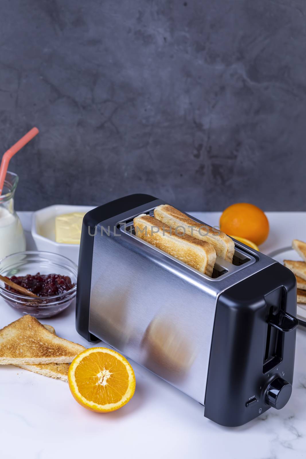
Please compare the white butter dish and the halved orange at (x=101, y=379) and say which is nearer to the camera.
the halved orange
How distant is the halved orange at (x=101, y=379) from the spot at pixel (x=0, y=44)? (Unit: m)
roughly 0.616 metres
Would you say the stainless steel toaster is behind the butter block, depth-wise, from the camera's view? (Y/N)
N
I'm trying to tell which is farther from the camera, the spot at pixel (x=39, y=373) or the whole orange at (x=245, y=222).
the whole orange at (x=245, y=222)
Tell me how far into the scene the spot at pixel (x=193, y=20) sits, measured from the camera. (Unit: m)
roughly 1.264 metres
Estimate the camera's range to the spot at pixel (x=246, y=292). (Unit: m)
roughly 0.841 metres
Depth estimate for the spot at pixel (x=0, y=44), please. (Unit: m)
roughly 1.254 metres
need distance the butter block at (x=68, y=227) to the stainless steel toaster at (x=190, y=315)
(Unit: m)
roughly 0.351 metres
